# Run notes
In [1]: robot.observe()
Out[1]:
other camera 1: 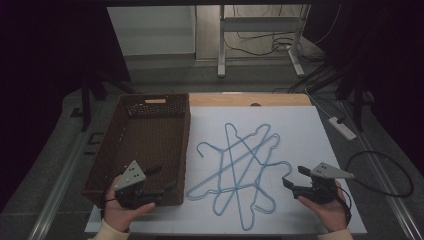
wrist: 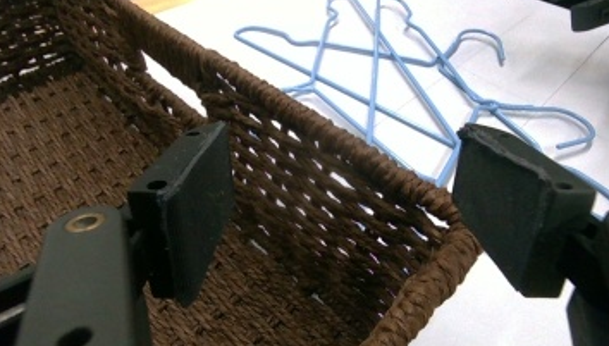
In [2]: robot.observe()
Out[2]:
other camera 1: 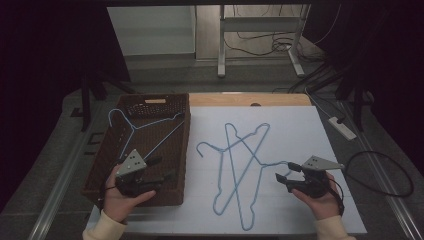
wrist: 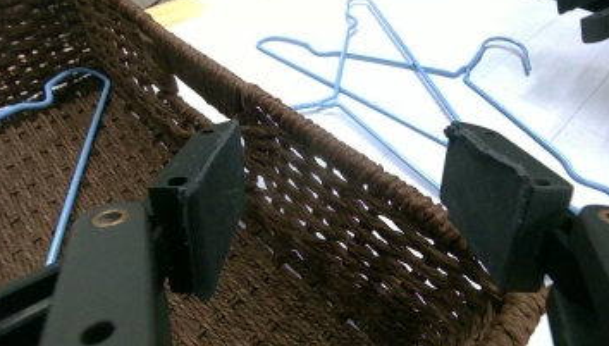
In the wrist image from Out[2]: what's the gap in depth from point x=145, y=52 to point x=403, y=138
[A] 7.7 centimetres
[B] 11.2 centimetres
A
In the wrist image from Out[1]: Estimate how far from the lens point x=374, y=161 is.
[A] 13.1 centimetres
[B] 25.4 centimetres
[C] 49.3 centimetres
A
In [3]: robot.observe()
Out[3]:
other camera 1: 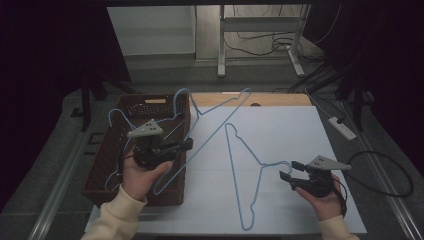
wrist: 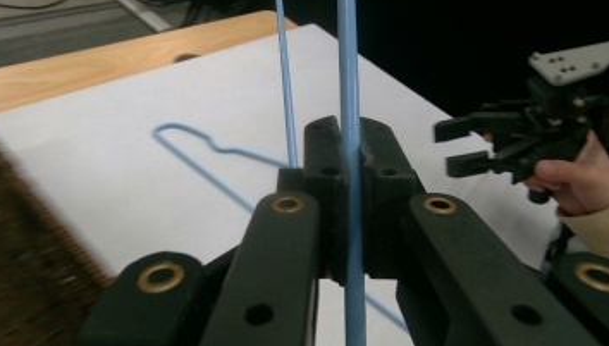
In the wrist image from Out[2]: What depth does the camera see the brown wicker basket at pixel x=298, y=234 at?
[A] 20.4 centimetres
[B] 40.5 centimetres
A
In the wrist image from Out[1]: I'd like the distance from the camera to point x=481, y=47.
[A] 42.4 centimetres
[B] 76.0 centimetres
A
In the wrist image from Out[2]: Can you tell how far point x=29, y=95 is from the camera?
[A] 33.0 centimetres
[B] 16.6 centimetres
A
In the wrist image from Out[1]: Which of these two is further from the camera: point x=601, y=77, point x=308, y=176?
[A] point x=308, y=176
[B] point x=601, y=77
B
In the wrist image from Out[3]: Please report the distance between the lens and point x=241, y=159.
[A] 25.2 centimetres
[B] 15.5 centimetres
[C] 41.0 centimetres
C
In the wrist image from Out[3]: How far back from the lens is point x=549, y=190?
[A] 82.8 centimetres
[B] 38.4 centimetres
B
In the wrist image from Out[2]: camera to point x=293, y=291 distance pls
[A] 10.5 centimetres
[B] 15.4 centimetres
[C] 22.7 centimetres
C
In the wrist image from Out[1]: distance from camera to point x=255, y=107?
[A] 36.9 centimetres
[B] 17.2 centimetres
B
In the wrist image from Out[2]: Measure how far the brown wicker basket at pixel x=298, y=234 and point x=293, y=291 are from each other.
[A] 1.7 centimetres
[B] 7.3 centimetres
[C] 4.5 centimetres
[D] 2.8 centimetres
C
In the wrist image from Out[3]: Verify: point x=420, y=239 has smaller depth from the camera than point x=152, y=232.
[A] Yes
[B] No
A
